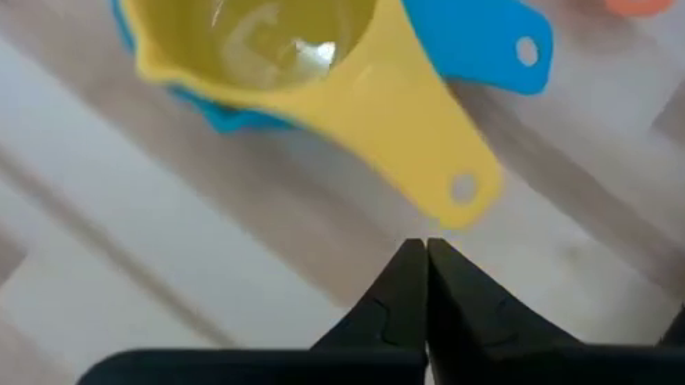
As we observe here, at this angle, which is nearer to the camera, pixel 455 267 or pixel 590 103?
pixel 455 267

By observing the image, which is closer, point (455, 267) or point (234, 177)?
point (455, 267)

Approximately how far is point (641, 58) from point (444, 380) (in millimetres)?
185

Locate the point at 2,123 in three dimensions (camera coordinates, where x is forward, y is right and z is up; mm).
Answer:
(196, -140, 29)

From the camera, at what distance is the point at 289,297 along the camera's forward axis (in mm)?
190

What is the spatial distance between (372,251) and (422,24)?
0.09 meters

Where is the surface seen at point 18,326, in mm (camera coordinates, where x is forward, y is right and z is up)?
(193, -130, -54)

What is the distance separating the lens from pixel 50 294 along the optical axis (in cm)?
19.3

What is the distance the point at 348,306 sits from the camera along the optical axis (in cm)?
18.9

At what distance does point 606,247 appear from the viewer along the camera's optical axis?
0.19 meters

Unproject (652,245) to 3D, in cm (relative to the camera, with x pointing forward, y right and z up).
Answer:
(18.6, 13.6, -2.3)

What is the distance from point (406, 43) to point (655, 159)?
0.450 feet

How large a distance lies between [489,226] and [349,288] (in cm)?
6.5

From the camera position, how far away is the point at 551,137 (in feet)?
0.62

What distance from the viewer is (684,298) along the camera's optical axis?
0.18 metres

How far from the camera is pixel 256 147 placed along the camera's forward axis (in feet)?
0.63

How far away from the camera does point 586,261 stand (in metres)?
0.19

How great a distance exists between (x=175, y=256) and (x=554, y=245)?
0.525 feet

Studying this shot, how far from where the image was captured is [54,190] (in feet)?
0.64

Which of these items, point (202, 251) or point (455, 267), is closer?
point (455, 267)
